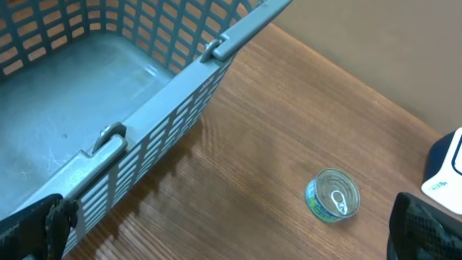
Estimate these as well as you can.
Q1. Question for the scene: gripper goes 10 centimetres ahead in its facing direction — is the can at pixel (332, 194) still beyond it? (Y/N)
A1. Y

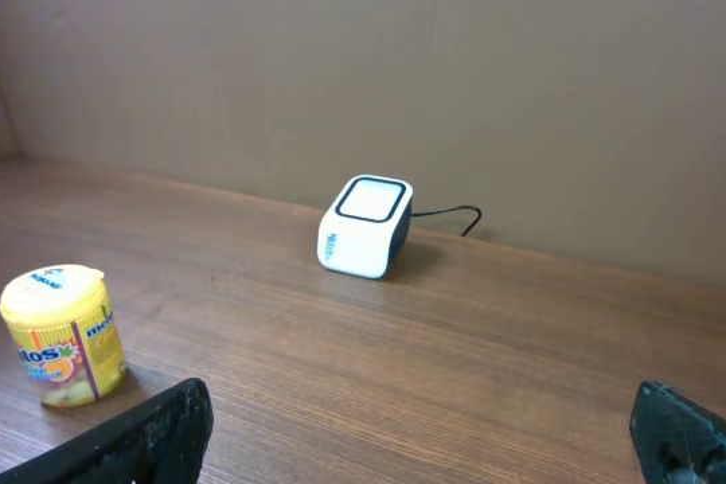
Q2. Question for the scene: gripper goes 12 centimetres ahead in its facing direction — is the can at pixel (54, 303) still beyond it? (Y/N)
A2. Y

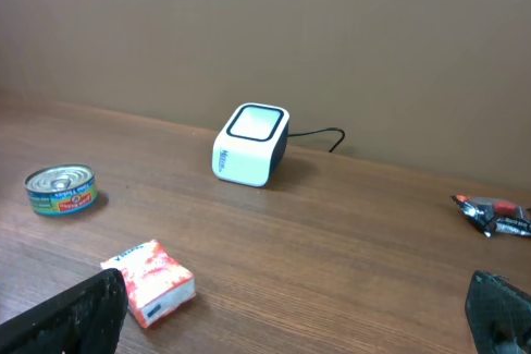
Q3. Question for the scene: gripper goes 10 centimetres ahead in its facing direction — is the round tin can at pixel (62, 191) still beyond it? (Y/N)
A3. Y

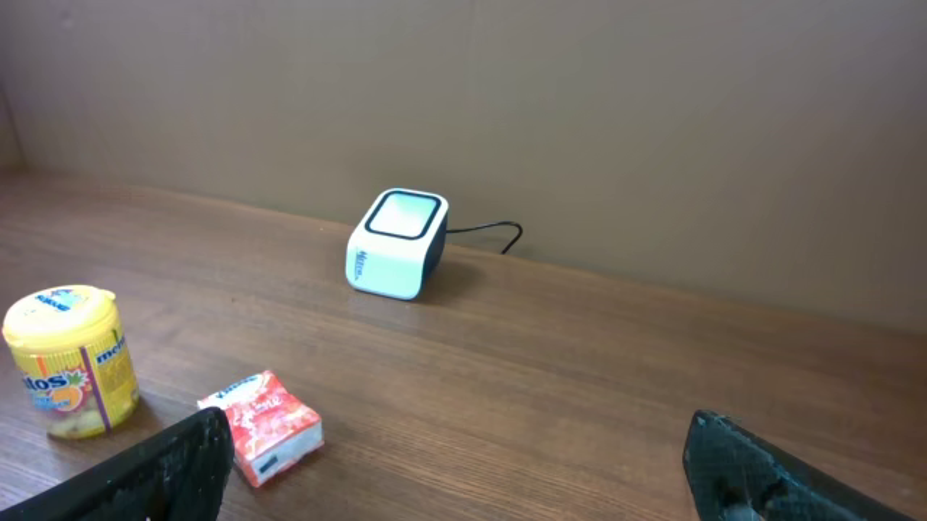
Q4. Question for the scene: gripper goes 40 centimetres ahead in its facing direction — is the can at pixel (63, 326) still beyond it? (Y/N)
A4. N

